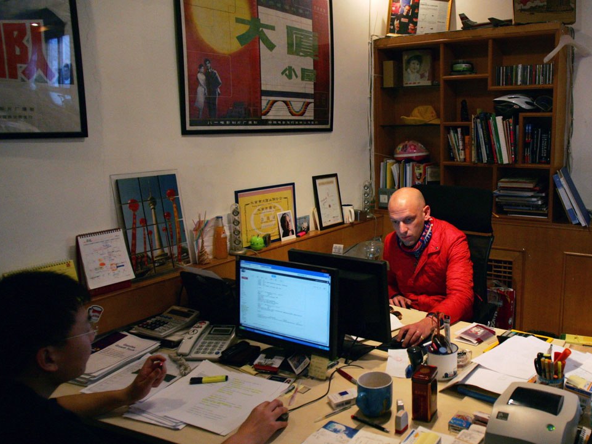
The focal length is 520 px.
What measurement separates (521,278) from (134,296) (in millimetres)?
2643

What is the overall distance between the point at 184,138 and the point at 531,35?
2443 mm

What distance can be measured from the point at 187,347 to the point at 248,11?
1.93 meters

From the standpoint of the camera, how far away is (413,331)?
206cm

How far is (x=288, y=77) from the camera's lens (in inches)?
131

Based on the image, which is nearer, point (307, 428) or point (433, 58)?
point (307, 428)

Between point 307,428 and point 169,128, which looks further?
point 169,128

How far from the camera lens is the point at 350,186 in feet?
13.1

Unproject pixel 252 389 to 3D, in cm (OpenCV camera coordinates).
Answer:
(-15, 58, 181)

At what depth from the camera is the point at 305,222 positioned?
138 inches

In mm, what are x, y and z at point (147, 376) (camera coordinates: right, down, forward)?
(-490, 507, 1727)

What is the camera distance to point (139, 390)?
1.71 m

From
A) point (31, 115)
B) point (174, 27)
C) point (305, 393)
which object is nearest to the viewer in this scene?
point (305, 393)

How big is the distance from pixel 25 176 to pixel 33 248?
0.97 ft

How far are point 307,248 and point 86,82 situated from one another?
1.69 m

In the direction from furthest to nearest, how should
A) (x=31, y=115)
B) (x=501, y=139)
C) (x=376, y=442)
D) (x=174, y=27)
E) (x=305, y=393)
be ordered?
(x=501, y=139)
(x=174, y=27)
(x=31, y=115)
(x=305, y=393)
(x=376, y=442)

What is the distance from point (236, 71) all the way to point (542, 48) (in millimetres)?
2230

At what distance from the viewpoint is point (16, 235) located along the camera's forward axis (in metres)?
2.10

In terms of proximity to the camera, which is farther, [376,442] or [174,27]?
[174,27]

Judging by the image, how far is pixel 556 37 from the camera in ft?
11.2

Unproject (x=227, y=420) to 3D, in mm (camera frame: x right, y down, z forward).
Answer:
(-214, 617, 1627)

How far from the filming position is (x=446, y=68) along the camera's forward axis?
12.8ft

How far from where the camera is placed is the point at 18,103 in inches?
81.5
